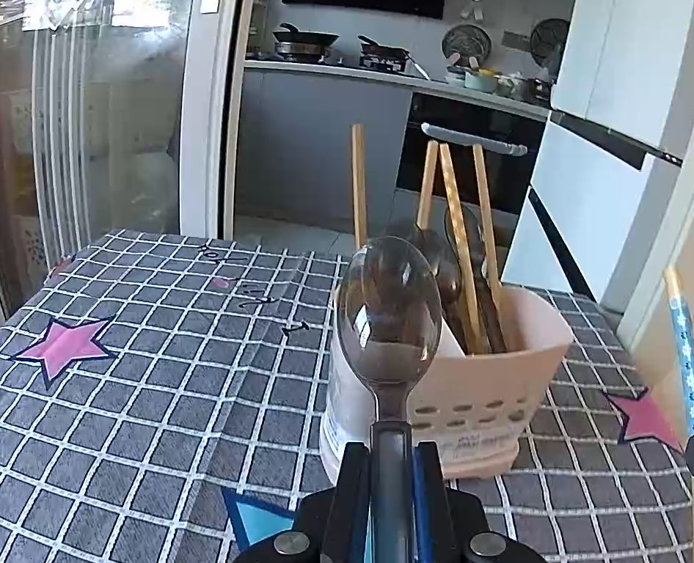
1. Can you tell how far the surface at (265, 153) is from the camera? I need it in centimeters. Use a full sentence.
In this image, the depth of the surface at (265, 153) is roughly 209.0cm.
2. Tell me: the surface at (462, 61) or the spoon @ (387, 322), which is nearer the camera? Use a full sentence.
Between the surface at (462, 61) and the spoon @ (387, 322), the one more in the foreground is the spoon @ (387, 322).
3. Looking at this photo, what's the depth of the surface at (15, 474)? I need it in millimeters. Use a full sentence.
The surface at (15, 474) lies at roughly 259mm from the camera.
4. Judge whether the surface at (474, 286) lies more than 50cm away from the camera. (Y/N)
N.
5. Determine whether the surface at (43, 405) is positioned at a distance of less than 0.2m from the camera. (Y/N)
N.
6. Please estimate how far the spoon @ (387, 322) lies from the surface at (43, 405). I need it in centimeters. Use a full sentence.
From the spoon @ (387, 322) to the surface at (43, 405) it is 35.9cm.
